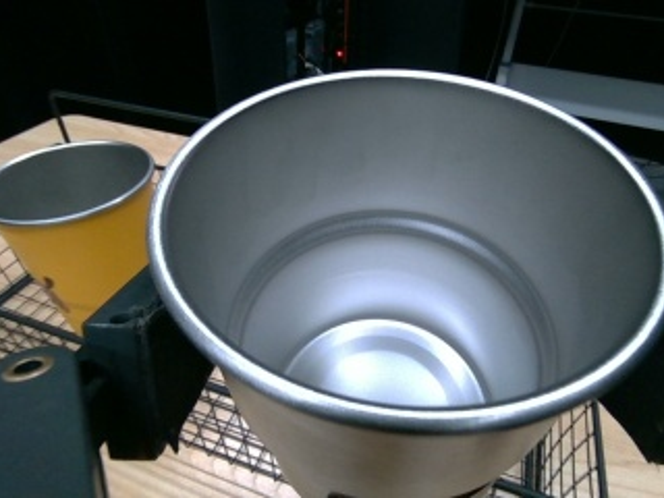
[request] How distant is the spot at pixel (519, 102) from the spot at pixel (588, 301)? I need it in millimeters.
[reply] 39 millimeters.
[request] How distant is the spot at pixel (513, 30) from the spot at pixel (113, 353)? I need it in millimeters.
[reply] 1694 millimeters.
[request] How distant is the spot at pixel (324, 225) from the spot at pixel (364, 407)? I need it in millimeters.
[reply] 65 millimeters.
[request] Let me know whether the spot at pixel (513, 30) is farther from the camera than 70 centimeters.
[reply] Yes.
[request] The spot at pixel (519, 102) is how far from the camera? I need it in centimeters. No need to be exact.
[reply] 8 centimeters.
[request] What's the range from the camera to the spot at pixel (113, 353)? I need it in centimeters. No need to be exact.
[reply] 7 centimeters.
